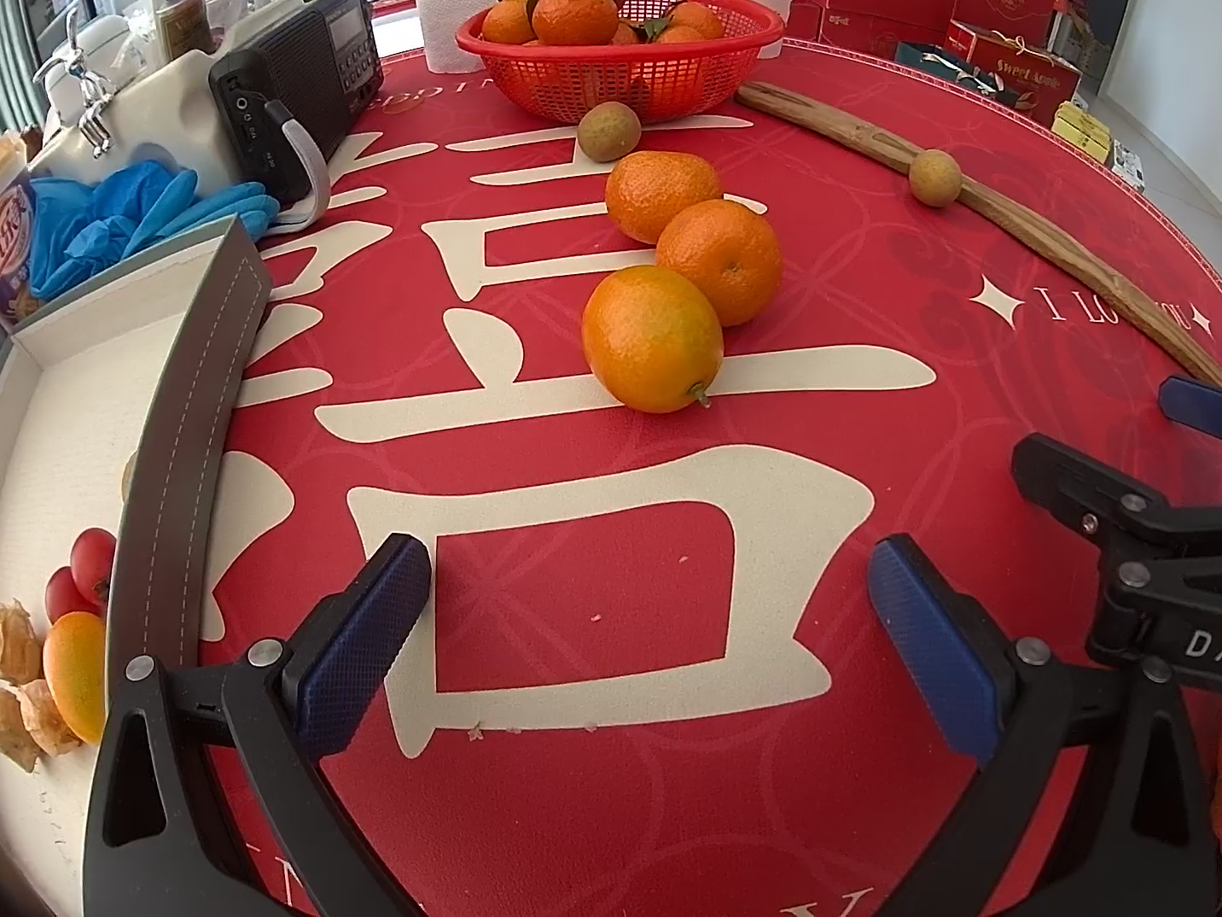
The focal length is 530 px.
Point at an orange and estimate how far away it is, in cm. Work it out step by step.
Location: (649, 329)
Edges: (652, 266), (652, 412)
Apparent span = 412 - 266 = 146 px
Physical span ≈ 3.5 cm
Distance from the camera = focal length * physical span / apparent span = 530 * 3.5 / 146 = 12.7 cm
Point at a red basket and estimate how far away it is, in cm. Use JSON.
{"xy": [687, 78], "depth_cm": 20.3}
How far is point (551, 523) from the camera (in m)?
0.120
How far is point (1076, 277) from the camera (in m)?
0.179
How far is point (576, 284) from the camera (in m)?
0.167
